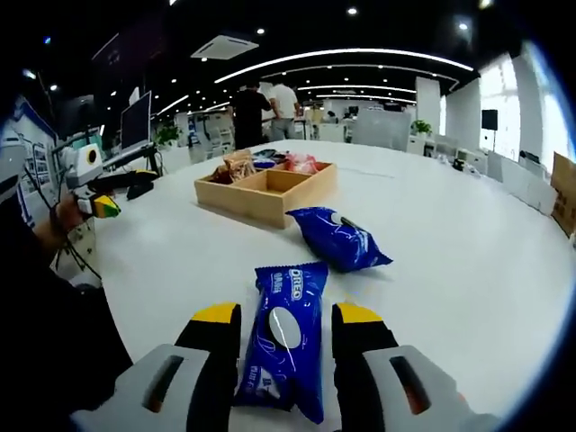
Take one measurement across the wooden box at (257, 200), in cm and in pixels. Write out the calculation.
Real size ≈ 23.8 cm
Opposite edges: (213, 207), (335, 188)
Apparent size = √((335 − 213)² + (207 − 188)²) = 123 px
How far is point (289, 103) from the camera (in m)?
2.539
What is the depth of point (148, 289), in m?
0.158
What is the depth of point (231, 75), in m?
3.928
